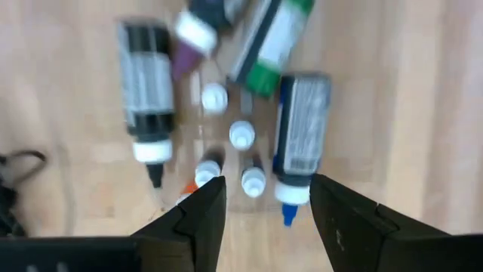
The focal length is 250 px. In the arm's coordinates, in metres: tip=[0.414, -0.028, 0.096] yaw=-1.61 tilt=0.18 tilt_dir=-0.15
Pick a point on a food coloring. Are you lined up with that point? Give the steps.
Food coloring: pixel (243, 136)
Spot straight below the gripper: (254, 141)
Error right in the picture: about -0.009 m
Error up in the picture: about 0.010 m
Picture right, in the arm's axes = (cos(yaw), sin(yaw)) = (cos(-1.61), sin(-1.61)) = (-0.039, -0.999)
Picture up, in the arm's axes = (-sin(yaw), cos(yaw)) = (0.999, -0.039)
Move = error right * picture right + error up * picture up = -0.009 * (-0.039, -0.999) + 0.010 * (0.999, -0.039) = (0.010, 0.009) m
Goal = tip + move = (0.414, -0.028) + (0.010, 0.009) = (0.424, -0.019) m
Distance to move = sqrt(0.010^2 + 0.009^2) = 0.013 m
Lined up (within 0.02 m)? 0.013 < 0.02, so yes
